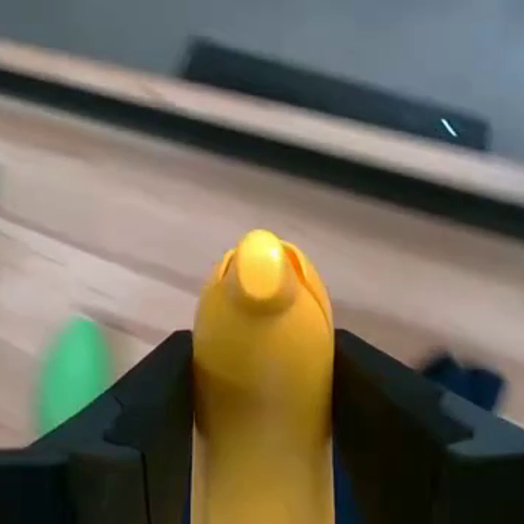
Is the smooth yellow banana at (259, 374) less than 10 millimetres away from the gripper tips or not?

no

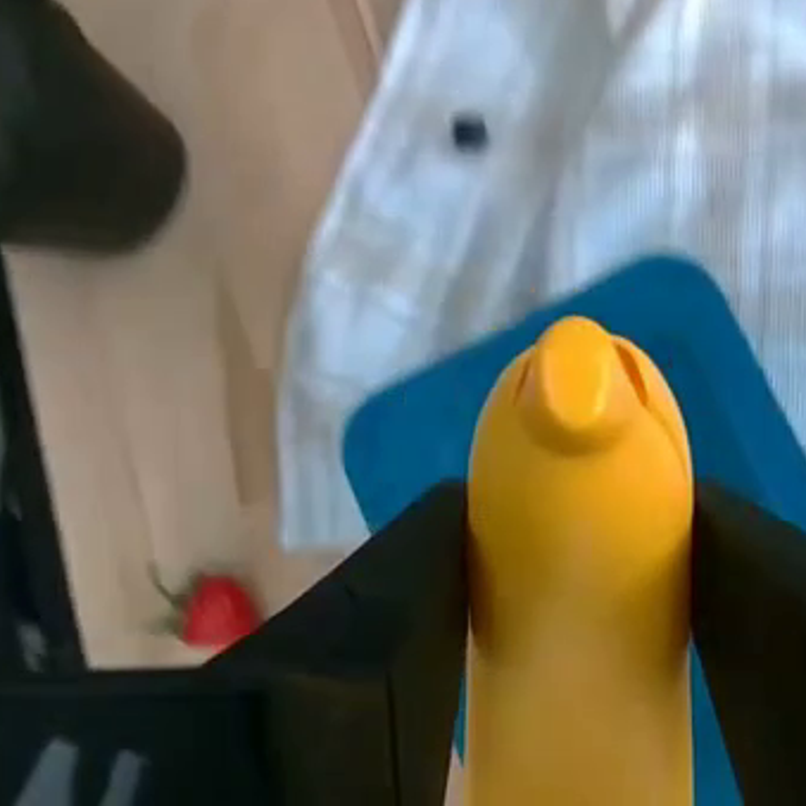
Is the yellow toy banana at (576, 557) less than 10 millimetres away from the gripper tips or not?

no

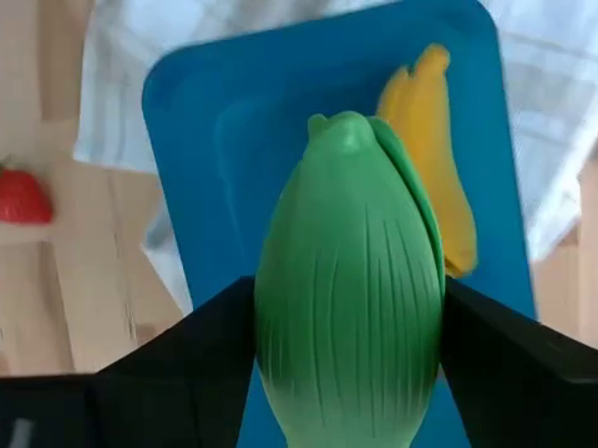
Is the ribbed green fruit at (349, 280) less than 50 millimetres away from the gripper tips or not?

yes

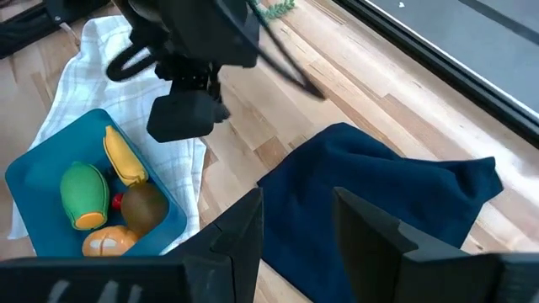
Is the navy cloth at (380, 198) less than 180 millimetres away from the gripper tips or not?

no

